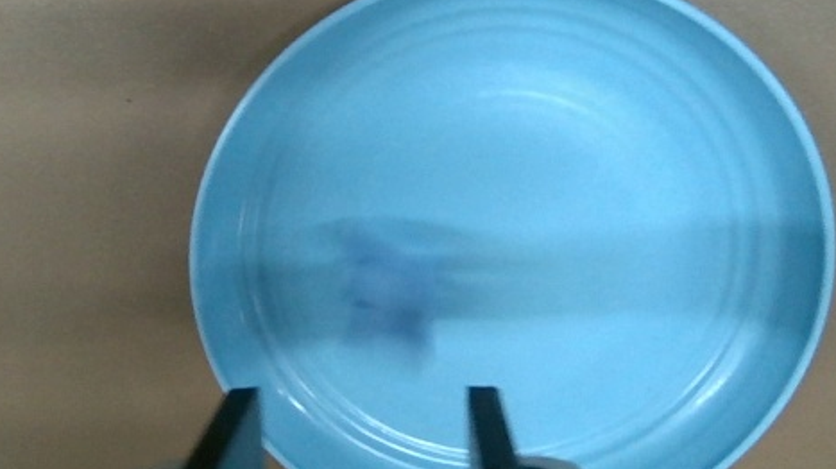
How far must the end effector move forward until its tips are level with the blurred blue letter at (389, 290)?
0.074 m
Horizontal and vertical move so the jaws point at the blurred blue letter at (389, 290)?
right by 0.005 m / up by 0.009 m
